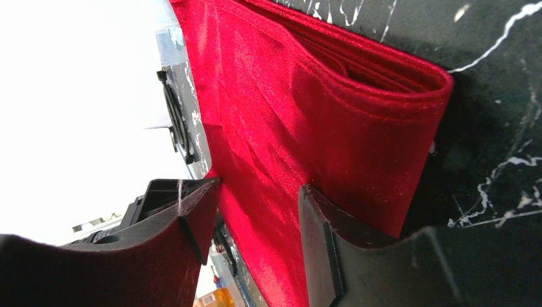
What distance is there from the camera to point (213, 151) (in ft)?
1.048

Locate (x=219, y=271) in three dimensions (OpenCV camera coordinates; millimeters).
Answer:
(-151, 347, 820)

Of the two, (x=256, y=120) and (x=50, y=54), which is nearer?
(x=256, y=120)

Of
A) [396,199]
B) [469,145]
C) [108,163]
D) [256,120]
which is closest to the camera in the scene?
[469,145]

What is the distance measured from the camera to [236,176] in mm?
273

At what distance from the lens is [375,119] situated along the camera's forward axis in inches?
3.15

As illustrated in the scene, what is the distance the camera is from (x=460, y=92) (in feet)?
0.220

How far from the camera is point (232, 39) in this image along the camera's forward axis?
17.1cm

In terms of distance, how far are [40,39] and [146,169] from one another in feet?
1.236

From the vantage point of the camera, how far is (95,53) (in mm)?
510

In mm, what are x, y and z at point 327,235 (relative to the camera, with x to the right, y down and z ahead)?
(17, 24, 83)

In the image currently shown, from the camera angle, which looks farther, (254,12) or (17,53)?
(17,53)

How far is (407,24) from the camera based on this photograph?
0.242 feet

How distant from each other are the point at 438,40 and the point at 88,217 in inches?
35.45

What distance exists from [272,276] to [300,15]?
0.209 m

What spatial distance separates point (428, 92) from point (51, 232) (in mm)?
931

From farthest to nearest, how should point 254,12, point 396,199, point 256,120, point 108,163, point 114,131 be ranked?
1. point 108,163
2. point 114,131
3. point 256,120
4. point 254,12
5. point 396,199

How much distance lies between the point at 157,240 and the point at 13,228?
2.782ft

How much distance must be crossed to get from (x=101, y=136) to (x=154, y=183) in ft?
1.307

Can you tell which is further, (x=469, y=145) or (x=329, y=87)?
(x=329, y=87)

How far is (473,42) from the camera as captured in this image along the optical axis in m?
0.061

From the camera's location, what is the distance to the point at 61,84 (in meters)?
0.516

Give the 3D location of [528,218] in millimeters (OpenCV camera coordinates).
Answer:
(58, 15, 62)
